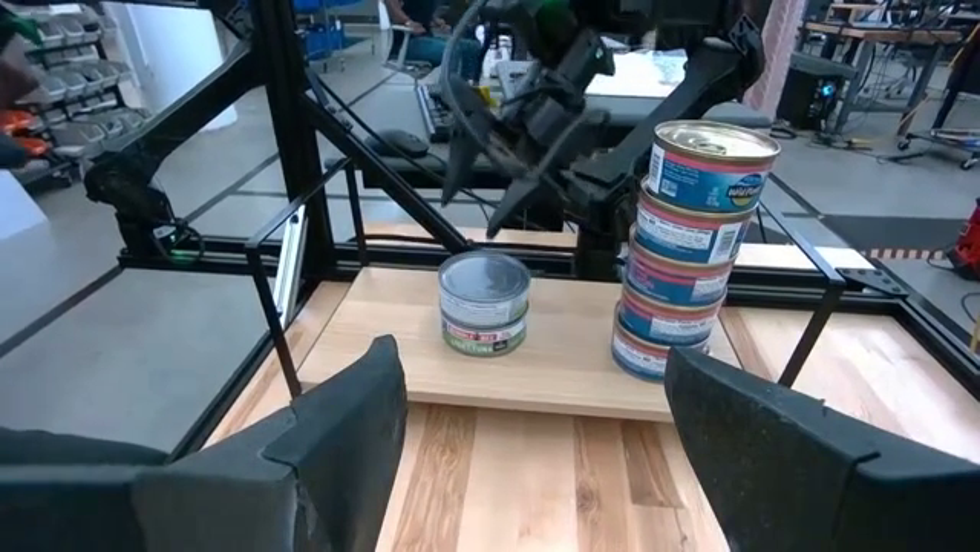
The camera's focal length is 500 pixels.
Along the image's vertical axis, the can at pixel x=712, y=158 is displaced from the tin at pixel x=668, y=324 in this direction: up.
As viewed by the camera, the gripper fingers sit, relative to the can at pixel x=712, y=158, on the left.
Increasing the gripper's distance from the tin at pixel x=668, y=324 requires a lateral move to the left.
